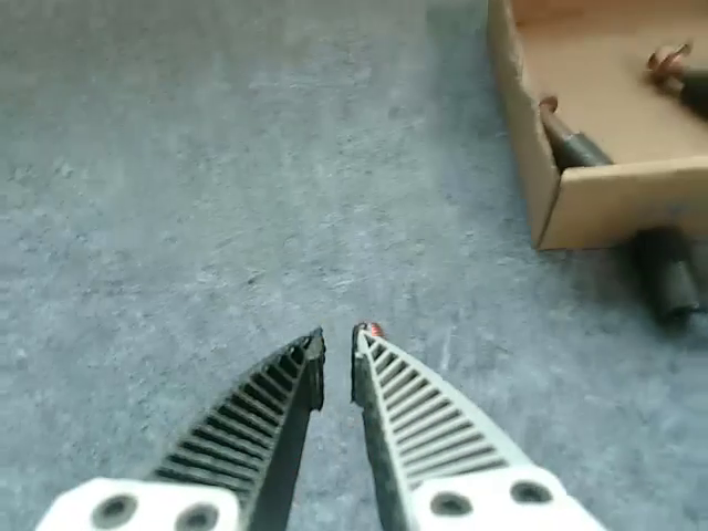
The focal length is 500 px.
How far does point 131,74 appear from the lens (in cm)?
32.7

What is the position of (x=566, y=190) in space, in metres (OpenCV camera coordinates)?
(0.074, -0.026, 0.174)

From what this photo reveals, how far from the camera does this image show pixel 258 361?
21.3 centimetres

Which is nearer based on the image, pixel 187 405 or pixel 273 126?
pixel 187 405

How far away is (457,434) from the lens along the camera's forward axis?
0.300ft

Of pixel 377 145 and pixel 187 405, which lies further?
pixel 377 145

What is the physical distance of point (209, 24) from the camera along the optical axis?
13.39 inches

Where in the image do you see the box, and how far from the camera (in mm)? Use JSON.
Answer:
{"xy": [618, 199], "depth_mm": 179}

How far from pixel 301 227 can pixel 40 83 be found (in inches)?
9.27

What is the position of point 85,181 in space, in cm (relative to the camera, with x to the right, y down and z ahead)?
(-15.2, -4.8, 28.5)

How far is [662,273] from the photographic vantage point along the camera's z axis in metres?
0.19

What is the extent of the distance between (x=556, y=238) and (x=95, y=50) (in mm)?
330

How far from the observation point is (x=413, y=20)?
30.6 cm

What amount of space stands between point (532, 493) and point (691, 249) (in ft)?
0.57

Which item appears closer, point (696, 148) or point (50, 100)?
point (696, 148)

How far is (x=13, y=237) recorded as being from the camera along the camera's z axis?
0.897ft

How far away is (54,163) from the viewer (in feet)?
0.98

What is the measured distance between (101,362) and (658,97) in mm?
292
